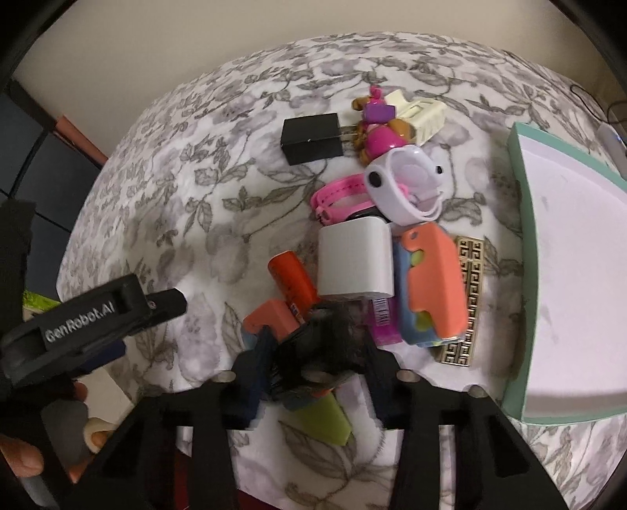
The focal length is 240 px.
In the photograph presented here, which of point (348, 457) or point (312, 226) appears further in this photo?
point (312, 226)

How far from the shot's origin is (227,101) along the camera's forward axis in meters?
0.308

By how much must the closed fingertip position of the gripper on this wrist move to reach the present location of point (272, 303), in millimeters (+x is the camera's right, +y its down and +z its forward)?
(-26, -15, 18)

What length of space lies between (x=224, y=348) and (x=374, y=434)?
125mm

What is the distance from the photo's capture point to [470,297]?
0.118m

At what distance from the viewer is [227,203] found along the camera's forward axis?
218mm

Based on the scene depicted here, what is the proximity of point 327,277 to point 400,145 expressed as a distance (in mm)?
107

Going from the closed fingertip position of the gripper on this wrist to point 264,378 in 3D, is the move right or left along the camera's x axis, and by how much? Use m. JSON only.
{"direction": "left", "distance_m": 0.020}

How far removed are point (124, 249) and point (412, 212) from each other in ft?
1.149

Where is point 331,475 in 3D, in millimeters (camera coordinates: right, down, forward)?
(13, 138, 117)

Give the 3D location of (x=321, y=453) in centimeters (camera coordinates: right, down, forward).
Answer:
(0.6, 12.2, 12.5)

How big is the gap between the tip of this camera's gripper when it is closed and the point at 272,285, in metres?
0.060

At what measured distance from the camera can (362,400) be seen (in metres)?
0.132

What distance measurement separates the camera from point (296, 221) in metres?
0.186

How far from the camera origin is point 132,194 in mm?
310

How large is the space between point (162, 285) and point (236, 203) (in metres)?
0.114

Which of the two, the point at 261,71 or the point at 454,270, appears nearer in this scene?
the point at 454,270

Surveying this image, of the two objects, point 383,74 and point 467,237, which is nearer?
point 467,237

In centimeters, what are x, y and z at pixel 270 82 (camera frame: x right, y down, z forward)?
(-6.4, -28.3, 28.1)

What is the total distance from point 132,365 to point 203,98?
47.6cm

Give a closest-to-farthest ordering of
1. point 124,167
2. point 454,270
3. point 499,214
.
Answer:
point 454,270
point 499,214
point 124,167

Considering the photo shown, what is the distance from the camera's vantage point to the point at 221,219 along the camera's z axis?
0.700 ft

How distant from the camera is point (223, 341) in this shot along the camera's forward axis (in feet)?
0.564

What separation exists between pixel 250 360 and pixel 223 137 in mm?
282

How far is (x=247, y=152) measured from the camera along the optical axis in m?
0.235

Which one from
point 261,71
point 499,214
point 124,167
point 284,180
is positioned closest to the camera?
point 499,214

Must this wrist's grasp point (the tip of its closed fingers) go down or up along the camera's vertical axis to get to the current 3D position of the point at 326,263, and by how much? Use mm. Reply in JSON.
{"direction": "up", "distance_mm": 40}
